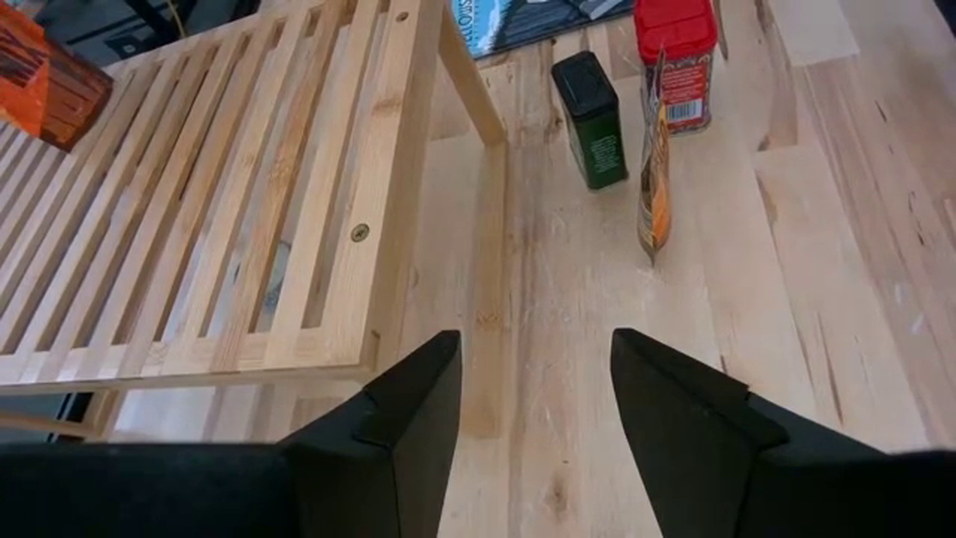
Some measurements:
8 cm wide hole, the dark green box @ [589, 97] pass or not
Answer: yes
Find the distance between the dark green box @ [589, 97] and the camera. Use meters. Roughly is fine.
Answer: roughly 0.32 m
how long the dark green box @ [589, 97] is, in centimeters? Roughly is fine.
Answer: roughly 10 cm
